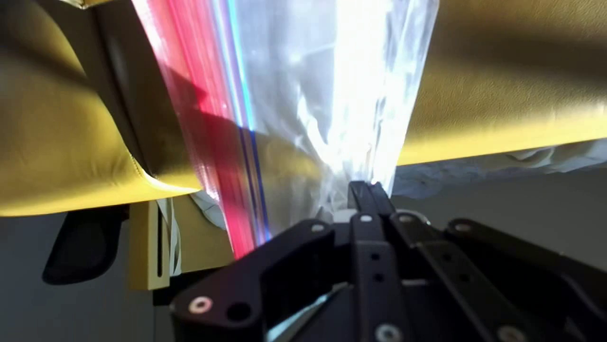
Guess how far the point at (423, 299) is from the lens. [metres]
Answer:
0.091
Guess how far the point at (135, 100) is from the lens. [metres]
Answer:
0.427
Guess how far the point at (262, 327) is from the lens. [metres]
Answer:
0.087
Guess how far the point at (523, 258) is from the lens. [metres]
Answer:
0.105
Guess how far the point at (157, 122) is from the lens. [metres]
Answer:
0.425
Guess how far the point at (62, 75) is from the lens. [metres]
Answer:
0.427
